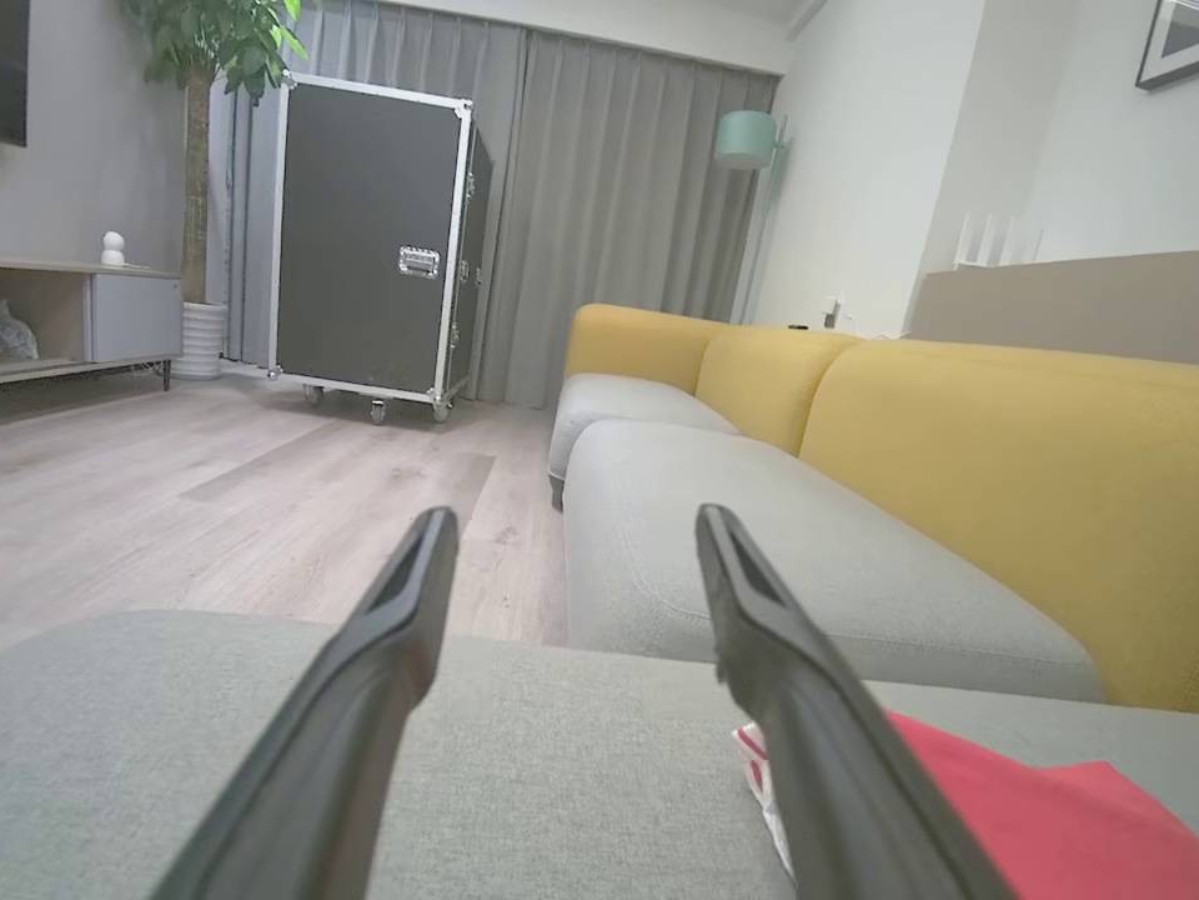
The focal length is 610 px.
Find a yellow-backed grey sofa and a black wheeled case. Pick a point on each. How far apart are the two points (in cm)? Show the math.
Yellow-backed grey sofa: at (1023, 474), depth ≈ 87.9 cm
Black wheeled case: at (371, 238), depth ≈ 239.0 cm
Difference across the image ≈ 172.6 cm
Depth difference = 239.0 - 87.9 = 151.1 cm
Total distance = sqrt(difference across the image^2 + depth difference^2) = sqrt(172.6^2 + 151.1^2) = 229.4 cm
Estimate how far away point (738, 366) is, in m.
2.26
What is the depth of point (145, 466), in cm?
168.0
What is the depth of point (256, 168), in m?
3.24
